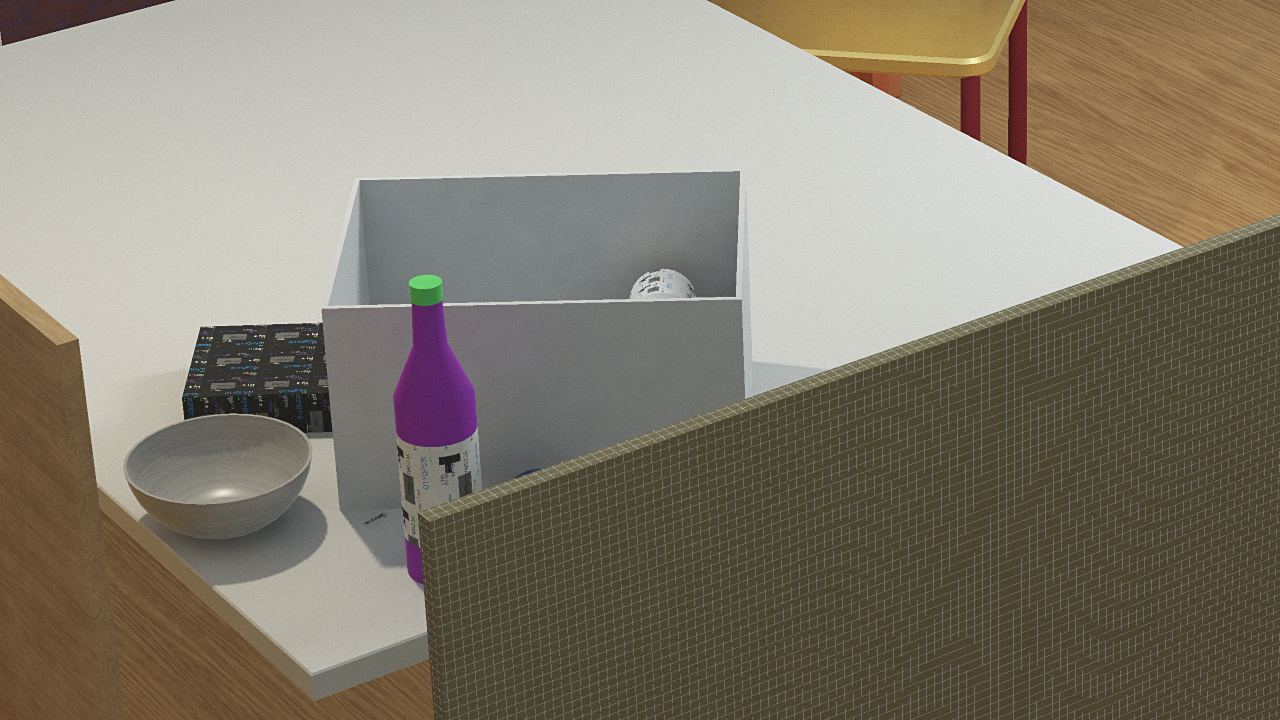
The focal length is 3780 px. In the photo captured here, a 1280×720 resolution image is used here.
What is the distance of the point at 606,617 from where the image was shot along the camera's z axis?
3229 mm

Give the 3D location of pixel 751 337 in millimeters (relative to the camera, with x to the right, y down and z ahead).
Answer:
(116, -23, 3920)

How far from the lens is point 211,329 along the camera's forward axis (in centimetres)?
395.7

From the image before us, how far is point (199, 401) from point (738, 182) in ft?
1.935

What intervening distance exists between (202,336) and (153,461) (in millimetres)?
268

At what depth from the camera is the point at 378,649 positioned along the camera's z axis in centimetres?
345.8

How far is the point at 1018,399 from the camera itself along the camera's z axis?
11.177 feet

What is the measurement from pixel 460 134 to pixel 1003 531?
1.248 m

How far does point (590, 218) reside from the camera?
3.864 m

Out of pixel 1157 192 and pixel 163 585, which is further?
pixel 1157 192

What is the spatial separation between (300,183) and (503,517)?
4.391 ft

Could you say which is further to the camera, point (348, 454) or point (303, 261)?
point (303, 261)

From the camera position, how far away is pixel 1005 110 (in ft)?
20.459

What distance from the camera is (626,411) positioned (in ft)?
11.912

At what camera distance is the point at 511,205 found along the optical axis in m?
3.861

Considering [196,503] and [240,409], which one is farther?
[240,409]

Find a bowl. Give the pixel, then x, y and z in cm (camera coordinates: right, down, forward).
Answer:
[219,473], at (-41.6, 11.2, 373.4)

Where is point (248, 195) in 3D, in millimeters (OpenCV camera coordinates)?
(-453, -190, 4366)

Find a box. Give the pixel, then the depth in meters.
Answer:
(261, 374), 3.859 meters
